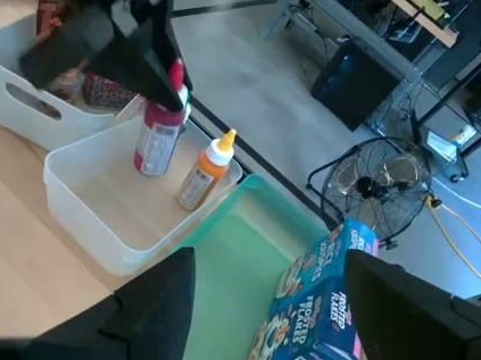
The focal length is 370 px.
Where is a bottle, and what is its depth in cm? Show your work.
Position in the image: (207, 174)
Endpoints: (196, 161), (222, 177)
Span in the image = √((222 − 196)² + (177 − 161)²) = 31 px
Physical span ≈ 3.2 cm
Depth = focal length × physical span / span in the image = 370 × 3.2 / 31 = 38.2 cm
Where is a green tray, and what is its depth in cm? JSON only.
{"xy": [257, 233], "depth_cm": 48.2}
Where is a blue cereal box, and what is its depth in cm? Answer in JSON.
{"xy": [303, 359], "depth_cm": 28.1}
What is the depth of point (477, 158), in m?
3.73
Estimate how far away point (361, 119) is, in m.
2.75
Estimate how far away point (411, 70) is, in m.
2.55
